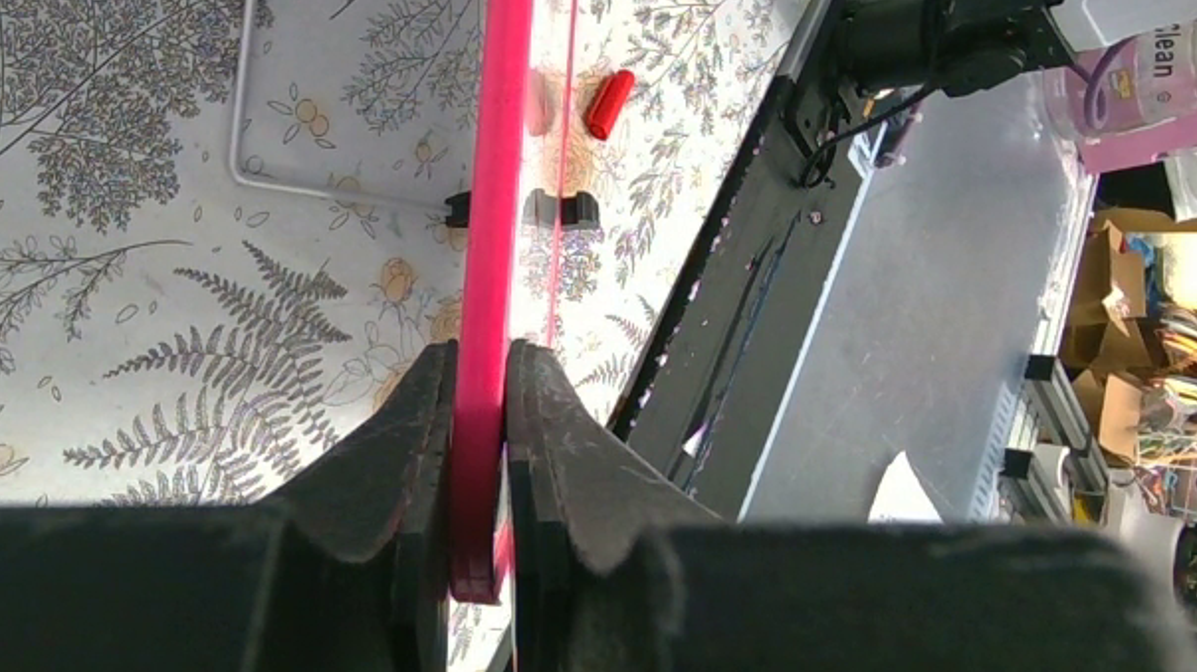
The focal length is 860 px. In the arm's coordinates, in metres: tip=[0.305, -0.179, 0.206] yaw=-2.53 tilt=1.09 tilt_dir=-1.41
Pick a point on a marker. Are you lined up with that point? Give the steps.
Marker: at (613, 92)
Spot straight below the gripper: (142, 331)
Error right in the image ≈ 0.234 m
Error up in the image ≈ 0.122 m
Image right, in the arm's axes = (cos(yaw), sin(yaw)) = (cos(-2.53), sin(-2.53)) = (-0.819, -0.574)
Image up, in the arm's axes = (-sin(yaw), cos(yaw)) = (0.574, -0.819)
Move = error right × image right + error up × image up = 0.234 × (-0.819, -0.574) + 0.122 × (0.574, -0.819) = (-0.122, -0.234) m
Goal = tip + move = (0.305, -0.179) + (-0.122, -0.234) = (0.183, -0.413) m
Length of the move = √((-0.122)² + (-0.234)²) = 0.264 m
Lined up (within 0.02 m)? 0.264 ≥ 0.02, so no
